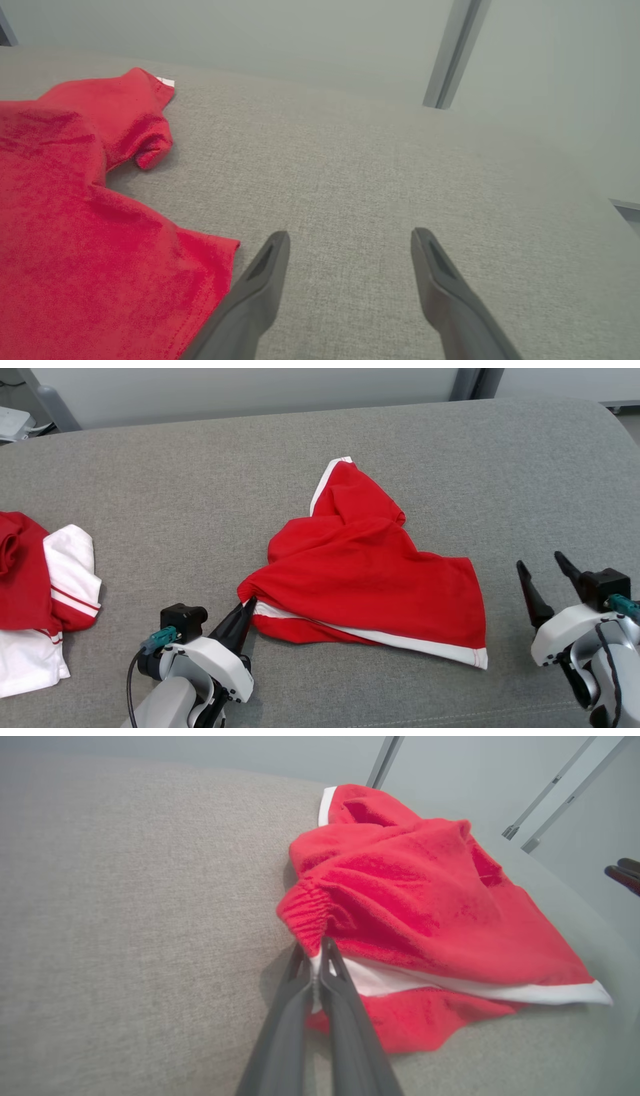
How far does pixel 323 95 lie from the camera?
378mm

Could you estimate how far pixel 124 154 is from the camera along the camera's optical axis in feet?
0.733

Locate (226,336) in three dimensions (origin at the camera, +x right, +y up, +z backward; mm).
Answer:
(-22, -36, -68)

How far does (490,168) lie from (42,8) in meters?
0.927

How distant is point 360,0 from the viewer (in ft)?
1.926

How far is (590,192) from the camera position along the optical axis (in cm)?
26.2

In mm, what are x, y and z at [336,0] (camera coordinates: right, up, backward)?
(33, 332, -593)

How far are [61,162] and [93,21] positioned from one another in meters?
0.672

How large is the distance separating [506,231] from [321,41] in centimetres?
54.4

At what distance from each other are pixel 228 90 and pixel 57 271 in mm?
259

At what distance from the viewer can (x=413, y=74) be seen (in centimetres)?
64.8

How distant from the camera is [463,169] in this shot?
275 millimetres

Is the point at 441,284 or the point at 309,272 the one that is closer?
the point at 441,284

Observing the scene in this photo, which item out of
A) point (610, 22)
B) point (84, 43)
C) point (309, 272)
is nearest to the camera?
point (309, 272)

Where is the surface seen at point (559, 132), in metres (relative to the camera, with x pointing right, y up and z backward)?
(0.571, 0.116, -0.681)

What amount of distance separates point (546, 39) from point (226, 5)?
2.062 feet

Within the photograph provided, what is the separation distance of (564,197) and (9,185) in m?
0.406

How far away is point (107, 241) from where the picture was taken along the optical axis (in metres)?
0.172

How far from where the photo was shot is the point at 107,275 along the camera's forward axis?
0.521ft

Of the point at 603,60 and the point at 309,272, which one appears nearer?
the point at 309,272

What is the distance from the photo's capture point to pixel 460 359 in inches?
2.38

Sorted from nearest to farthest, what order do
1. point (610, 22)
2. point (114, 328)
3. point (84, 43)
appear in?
1. point (114, 328)
2. point (610, 22)
3. point (84, 43)

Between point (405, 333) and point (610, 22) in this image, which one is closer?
point (405, 333)
